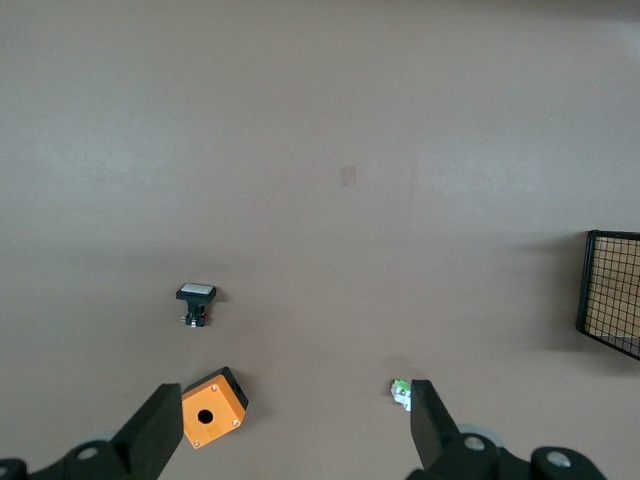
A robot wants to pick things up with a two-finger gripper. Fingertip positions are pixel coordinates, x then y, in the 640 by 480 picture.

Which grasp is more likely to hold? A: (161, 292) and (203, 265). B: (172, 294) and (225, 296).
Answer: B

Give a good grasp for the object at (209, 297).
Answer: [[174, 292], [216, 308]]

